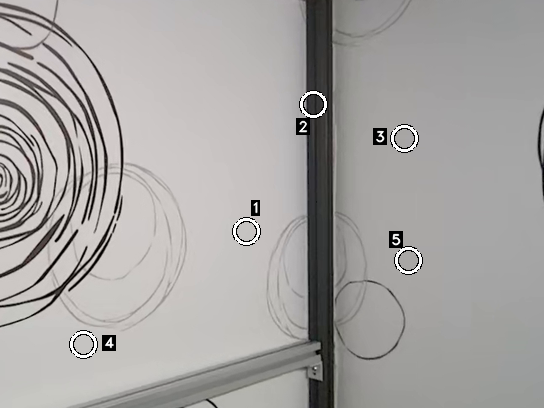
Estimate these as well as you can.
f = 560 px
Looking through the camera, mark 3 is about 88.0 cm away.
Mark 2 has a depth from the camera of 94.7 cm.
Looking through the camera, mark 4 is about 63.0 cm away.
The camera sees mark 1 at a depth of 84.3 cm.
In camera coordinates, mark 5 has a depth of 87.9 cm.
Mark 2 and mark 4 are 51.8 cm apart.
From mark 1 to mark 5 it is 23.4 cm.
